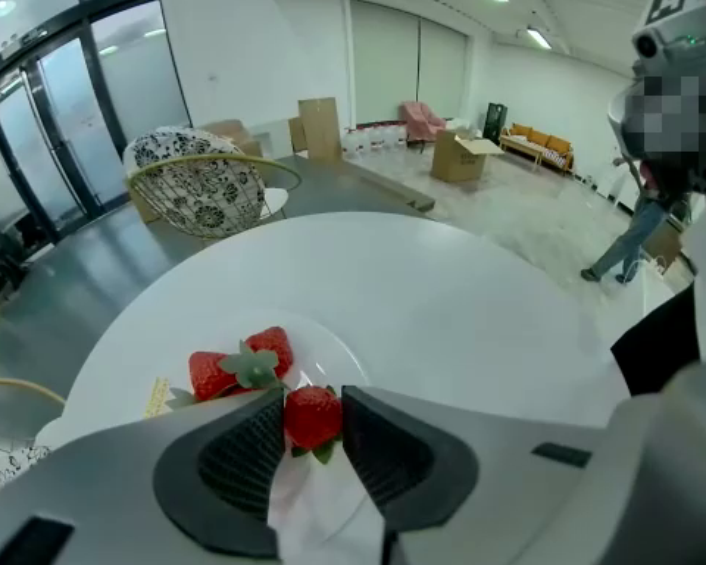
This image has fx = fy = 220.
Does the camera see the point at (355,190) at a greater distance than the point at (287,161)?
Answer: no
Which is at a greater distance from the camera, the point at (421,267) or the point at (189,108)?
Answer: the point at (189,108)
Range to the point at (137,228)? Give it in m.
Answer: 1.7 m
What distance is the point at (243,84) from the camera at? Give it in m.
Answer: 1.9 m
Give the 3D distance separating the point at (355,190) and the point at (137,228). Give it in m.
Answer: 2.4 m
